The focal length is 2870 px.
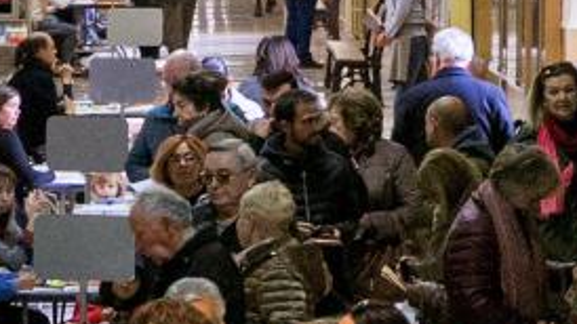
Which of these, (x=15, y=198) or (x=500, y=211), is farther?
(x=15, y=198)

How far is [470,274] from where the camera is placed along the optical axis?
33.8ft

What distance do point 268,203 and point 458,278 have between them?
2.50 ft

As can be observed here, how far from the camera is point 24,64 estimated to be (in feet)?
59.1

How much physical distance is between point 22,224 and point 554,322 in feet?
18.1

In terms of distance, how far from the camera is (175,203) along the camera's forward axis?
10.4 metres

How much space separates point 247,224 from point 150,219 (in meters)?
0.42

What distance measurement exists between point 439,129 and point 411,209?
375 millimetres

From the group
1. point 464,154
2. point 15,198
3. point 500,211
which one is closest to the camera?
point 500,211

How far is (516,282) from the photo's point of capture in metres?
10.3

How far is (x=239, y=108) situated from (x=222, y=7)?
2084 cm

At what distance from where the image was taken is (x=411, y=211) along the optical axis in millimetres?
12641

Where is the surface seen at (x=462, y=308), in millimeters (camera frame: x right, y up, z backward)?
(620, -523, -10329)

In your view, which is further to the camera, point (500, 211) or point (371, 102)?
point (371, 102)

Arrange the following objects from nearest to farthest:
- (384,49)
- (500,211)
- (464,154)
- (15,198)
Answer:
1. (500,211)
2. (464,154)
3. (15,198)
4. (384,49)

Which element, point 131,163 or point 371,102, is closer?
point 371,102

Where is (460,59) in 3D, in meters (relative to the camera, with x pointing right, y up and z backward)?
(0.86, 0.51, -14.54)

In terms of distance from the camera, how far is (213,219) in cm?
1193

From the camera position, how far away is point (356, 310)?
7.13 meters

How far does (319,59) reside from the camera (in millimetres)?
30169

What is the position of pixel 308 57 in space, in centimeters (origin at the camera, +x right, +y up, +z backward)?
(20, 107, -2946)

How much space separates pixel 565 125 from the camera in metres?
12.0

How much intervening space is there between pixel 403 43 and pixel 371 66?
45.8 inches
